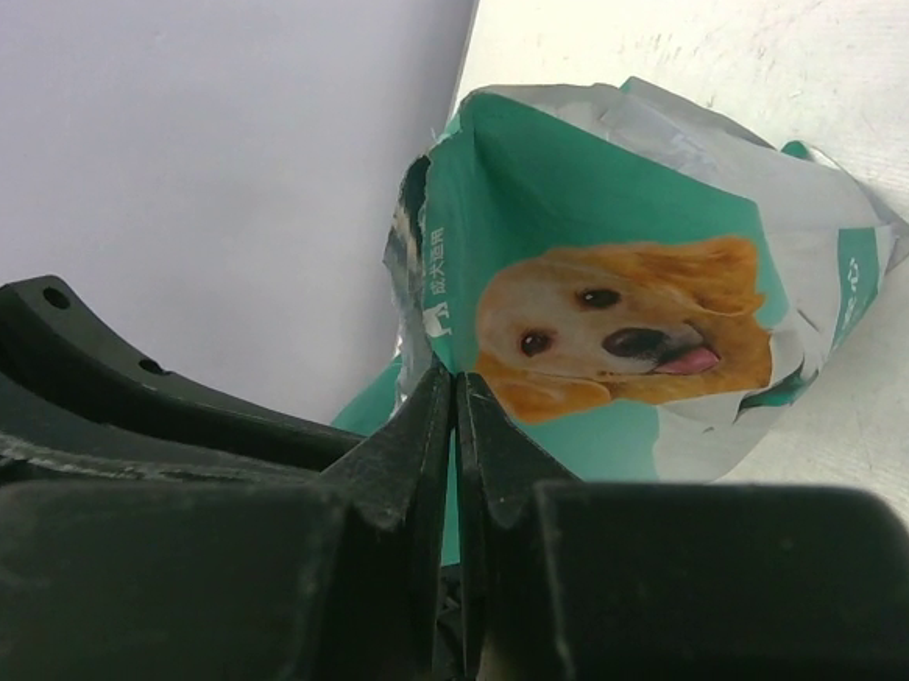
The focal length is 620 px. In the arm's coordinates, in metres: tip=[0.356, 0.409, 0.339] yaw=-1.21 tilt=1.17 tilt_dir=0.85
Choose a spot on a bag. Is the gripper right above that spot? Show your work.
Bag: pixel (626, 183)
Spot straight below the gripper: (688, 373)
Offset right in the picture ≈ 0.020 m (measured in the arm's xy plane; from this camera angle, the point appears left of the landing spot)
Offset up in the picture ≈ 0.055 m
Picture right, in the arm's axes = (cos(yaw), sin(yaw)) = (cos(-1.21), sin(-1.21)) = (0.353, -0.936)
Picture up, in the arm's axes = (-sin(yaw), cos(yaw)) = (0.936, 0.353)
Move = offset right × picture right + offset up × picture up = 0.020 × (0.353, -0.936) + 0.055 × (0.936, 0.353) = (0.059, 0.001) m
Target = tip + move = (0.356, 0.409) + (0.059, 0.001) = (0.415, 0.410) m
Length of the move = √(0.059² + 0.001²) = 0.059 m
Lined up (within 0.02 m)? 0.059 ≥ 0.02, so no
